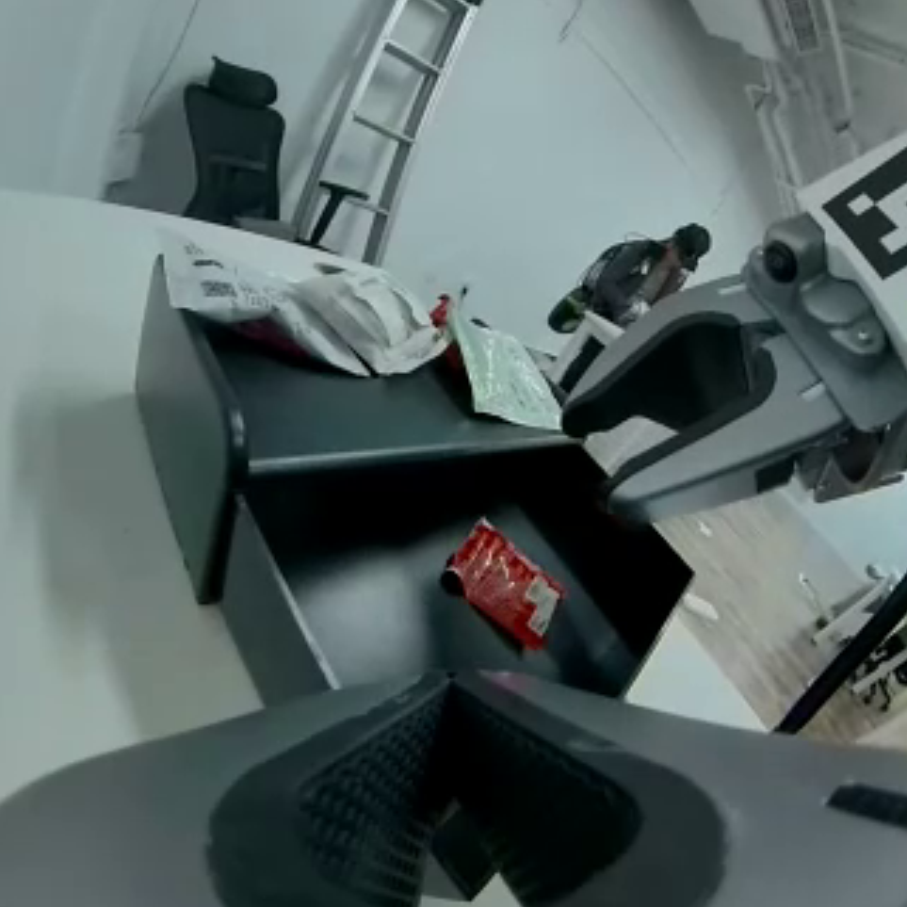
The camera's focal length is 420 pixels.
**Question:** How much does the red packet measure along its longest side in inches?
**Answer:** About 2.6 inches

